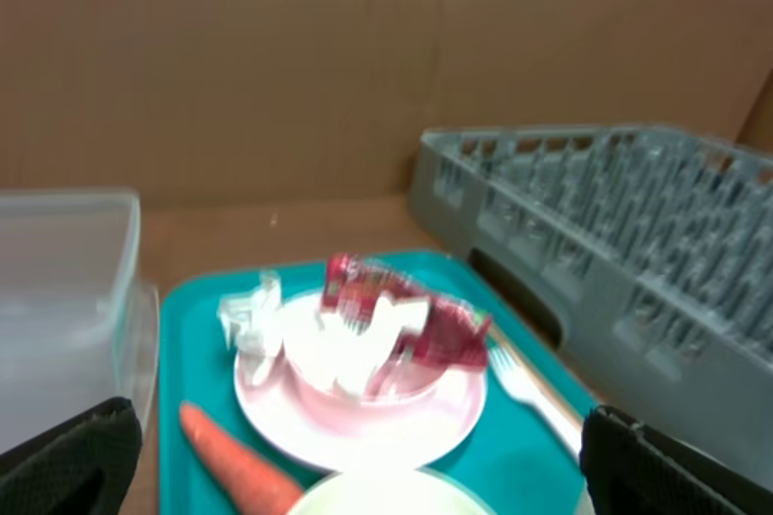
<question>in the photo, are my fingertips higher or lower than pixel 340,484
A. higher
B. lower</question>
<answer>A</answer>
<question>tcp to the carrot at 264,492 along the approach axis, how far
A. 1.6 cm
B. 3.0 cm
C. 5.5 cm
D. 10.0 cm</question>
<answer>D</answer>
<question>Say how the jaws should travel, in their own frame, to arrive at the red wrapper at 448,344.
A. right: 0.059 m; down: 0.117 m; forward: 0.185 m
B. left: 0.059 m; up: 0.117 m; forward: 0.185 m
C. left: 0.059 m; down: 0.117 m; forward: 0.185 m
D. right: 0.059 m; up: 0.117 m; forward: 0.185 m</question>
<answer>A</answer>
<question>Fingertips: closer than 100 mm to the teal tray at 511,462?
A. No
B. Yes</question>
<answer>A</answer>
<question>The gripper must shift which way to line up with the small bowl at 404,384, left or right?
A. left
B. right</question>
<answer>B</answer>
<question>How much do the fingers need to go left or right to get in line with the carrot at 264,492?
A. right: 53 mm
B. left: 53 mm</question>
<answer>B</answer>
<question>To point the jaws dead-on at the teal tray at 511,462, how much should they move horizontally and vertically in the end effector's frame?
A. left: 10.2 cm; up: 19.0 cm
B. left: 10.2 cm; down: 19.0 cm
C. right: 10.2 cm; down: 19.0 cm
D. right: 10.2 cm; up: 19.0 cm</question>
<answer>C</answer>
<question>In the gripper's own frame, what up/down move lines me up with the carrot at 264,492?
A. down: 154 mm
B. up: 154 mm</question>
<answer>A</answer>
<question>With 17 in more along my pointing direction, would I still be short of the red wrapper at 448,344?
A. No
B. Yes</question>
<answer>A</answer>
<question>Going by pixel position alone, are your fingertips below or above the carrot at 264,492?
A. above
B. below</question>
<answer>A</answer>
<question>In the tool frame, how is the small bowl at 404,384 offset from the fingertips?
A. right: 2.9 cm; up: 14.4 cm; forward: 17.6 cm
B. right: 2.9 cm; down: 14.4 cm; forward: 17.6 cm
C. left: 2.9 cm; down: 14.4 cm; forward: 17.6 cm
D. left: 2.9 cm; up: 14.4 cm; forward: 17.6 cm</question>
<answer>B</answer>
